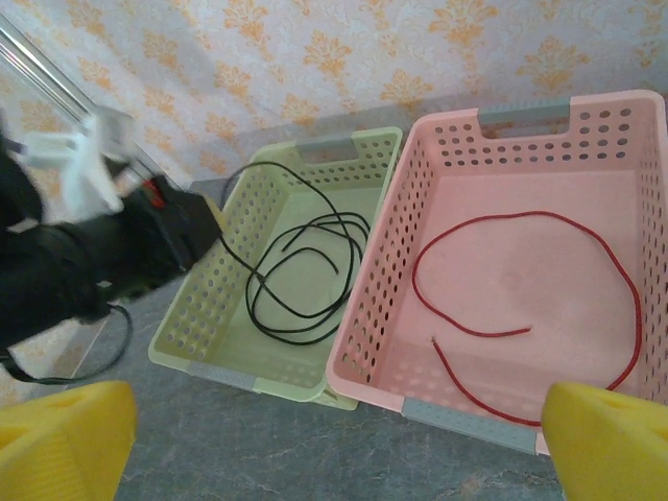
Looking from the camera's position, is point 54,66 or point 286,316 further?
point 54,66

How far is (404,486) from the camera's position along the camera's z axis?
1.034 feet

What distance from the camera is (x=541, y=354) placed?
324 mm

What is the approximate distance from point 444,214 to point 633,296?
0.188 metres

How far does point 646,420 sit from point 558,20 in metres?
0.372

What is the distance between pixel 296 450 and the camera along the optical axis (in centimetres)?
36.9

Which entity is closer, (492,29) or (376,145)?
(492,29)

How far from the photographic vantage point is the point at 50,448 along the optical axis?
68 millimetres

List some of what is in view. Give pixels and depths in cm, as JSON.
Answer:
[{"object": "pink basket", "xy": [501, 141], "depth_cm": 41.0}]

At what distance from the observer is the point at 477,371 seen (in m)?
0.337

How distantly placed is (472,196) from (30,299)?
392 mm

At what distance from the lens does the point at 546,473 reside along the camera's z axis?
283mm

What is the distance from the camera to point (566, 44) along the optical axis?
354 millimetres

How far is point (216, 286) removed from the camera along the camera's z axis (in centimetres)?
47.3

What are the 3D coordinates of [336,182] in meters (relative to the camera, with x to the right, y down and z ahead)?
(-0.002, -0.084, 0.531)

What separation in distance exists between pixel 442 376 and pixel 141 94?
550mm

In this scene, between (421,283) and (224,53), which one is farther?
(224,53)

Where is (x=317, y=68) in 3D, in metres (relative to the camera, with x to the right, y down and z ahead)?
(-0.023, -0.200, 0.455)
